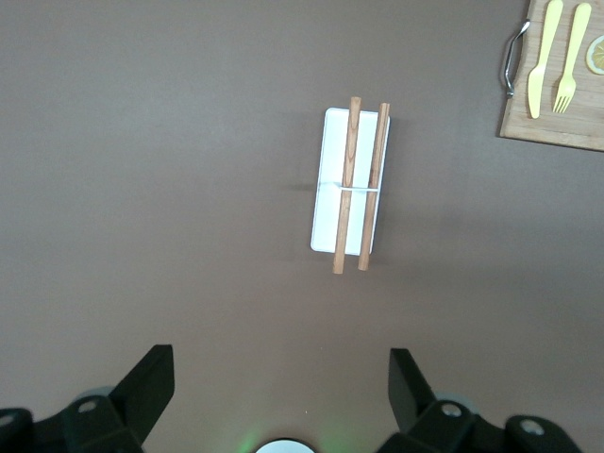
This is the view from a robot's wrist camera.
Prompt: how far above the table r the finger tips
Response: Approx. 47.8 cm.

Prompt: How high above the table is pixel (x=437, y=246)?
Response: Approx. 0.0 cm.

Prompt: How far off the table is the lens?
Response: Approx. 62.8 cm.

